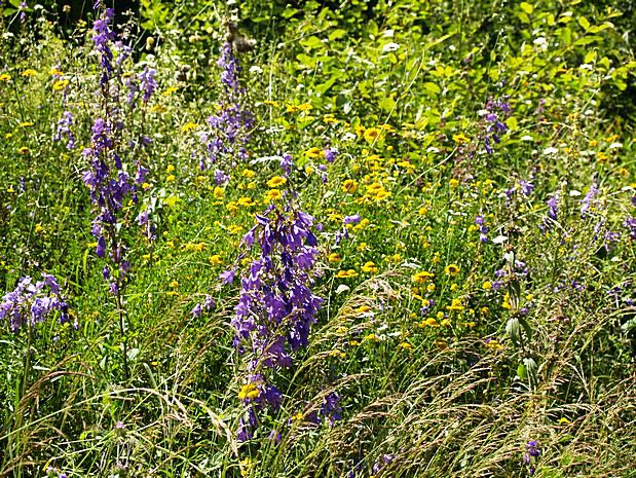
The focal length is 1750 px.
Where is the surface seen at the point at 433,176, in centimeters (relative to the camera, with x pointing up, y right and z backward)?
(30, 55, -839)

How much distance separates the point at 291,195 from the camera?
5.13 m

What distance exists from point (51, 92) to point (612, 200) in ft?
10.1

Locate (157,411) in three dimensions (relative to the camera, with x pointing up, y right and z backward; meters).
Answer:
(-0.52, -0.49, -5.32)

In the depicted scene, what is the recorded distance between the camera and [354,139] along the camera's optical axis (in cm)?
810

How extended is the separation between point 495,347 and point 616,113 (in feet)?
24.1

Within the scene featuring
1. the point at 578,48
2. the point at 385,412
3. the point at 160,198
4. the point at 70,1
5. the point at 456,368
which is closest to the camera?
the point at 385,412

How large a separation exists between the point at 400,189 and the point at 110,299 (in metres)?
1.97

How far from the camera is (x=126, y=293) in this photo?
620 centimetres

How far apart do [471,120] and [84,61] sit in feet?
6.91

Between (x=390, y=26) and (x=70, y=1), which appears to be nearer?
(x=390, y=26)

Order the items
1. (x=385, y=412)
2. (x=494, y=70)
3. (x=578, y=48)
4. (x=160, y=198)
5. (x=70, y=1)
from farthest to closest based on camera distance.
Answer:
(x=70, y=1) > (x=578, y=48) > (x=494, y=70) > (x=160, y=198) > (x=385, y=412)

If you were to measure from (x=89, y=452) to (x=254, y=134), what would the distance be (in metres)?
3.39

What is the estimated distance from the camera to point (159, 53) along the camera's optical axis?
9979mm

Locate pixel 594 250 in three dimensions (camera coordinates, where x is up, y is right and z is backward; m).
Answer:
(-0.04, 1.05, -6.64)

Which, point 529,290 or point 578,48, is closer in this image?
point 529,290

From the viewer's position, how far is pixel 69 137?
7827mm

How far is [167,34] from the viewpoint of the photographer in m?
10.0

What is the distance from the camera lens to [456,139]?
7459 mm

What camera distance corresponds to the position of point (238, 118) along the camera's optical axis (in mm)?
7769

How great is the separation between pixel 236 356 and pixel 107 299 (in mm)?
1491

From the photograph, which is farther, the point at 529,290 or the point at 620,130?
the point at 620,130

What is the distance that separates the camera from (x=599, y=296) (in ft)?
22.0
